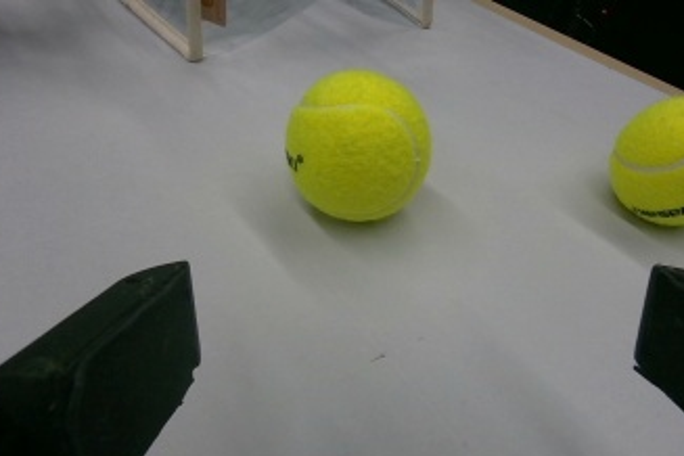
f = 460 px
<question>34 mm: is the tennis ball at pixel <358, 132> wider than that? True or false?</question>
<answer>true</answer>
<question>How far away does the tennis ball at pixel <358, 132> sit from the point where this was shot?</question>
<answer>Close to 17.7 cm.</answer>
